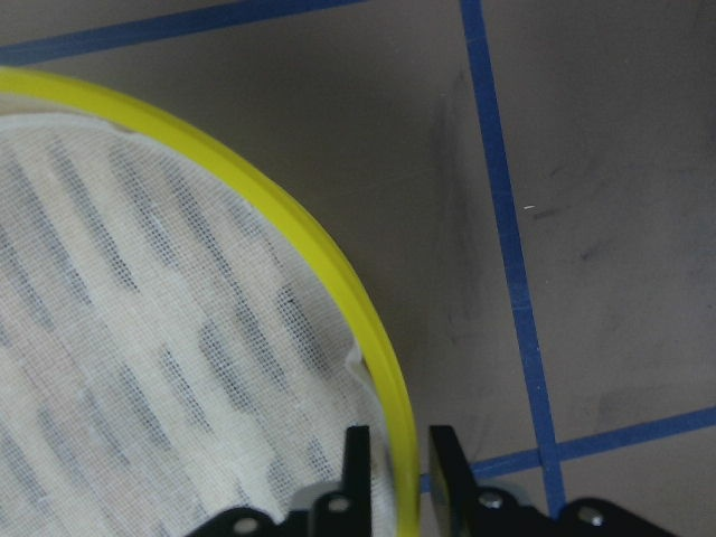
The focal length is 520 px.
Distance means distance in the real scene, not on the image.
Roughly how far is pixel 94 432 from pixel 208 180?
0.087m

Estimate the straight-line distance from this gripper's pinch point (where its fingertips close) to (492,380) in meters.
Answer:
0.109

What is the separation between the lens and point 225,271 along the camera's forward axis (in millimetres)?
154

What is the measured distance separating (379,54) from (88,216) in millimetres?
150

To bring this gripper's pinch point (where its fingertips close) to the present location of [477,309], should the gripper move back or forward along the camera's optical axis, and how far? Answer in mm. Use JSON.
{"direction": "forward", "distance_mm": 93}

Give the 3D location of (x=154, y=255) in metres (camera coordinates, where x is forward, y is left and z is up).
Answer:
(0.153, 0.062, 0.003)

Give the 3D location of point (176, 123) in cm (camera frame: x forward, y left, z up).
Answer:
(11.7, 4.3, 3.2)

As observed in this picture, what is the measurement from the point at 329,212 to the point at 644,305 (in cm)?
16.4

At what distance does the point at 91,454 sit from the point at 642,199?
25.7 cm

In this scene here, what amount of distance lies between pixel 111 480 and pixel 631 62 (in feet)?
0.916

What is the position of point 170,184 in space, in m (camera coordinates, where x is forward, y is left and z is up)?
(0.147, 0.055, 0.023)

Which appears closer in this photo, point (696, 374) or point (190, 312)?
point (190, 312)

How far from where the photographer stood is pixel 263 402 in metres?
0.160

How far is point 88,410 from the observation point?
15.9 centimetres

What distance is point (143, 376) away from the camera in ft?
0.522

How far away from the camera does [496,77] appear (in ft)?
0.801

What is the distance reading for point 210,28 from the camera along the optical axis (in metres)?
0.234

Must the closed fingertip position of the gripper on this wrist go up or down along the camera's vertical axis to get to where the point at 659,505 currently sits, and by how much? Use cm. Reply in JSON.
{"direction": "down", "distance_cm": 6.4}

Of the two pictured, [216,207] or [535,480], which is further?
[535,480]

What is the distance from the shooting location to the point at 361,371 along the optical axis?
0.143m

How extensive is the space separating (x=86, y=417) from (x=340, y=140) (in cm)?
15.3

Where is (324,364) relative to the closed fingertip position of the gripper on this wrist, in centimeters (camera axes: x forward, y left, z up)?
(-0.5, 2.3, 3.0)

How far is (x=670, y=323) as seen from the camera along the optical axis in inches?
10.21

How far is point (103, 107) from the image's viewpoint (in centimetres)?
11.4

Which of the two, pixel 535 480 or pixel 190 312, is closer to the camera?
pixel 190 312
